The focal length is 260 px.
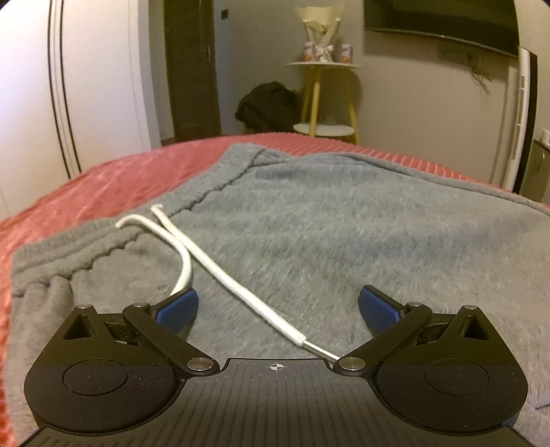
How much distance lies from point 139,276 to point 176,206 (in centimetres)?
8.9

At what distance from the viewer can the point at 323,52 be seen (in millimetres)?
1217

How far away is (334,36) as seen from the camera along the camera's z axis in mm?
1214

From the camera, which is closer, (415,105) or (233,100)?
(415,105)

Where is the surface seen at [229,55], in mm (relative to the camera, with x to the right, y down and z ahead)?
(-450, -1600, 1984)

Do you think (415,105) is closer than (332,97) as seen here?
Yes

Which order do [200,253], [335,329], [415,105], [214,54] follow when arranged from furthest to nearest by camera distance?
[214,54] > [415,105] > [200,253] > [335,329]

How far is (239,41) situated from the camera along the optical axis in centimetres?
184.5

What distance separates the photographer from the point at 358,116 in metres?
1.63

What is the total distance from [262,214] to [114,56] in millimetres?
1460

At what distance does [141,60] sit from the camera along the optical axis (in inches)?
40.21

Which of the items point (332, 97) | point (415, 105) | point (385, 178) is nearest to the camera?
point (385, 178)

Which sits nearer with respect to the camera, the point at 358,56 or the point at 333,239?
the point at 333,239

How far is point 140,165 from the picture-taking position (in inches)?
14.10

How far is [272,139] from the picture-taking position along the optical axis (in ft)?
1.45

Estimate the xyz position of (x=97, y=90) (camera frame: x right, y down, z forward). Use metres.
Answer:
(-0.981, -0.742, 0.994)

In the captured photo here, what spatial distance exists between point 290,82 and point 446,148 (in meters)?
1.26

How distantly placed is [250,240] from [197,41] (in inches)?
112.15

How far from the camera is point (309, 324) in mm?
127

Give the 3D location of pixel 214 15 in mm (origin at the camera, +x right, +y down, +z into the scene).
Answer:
(-615, -2046, 1815)

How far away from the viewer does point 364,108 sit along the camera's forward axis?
5.155ft

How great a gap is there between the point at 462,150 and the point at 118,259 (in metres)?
1.79

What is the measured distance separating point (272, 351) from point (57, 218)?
34.3 cm
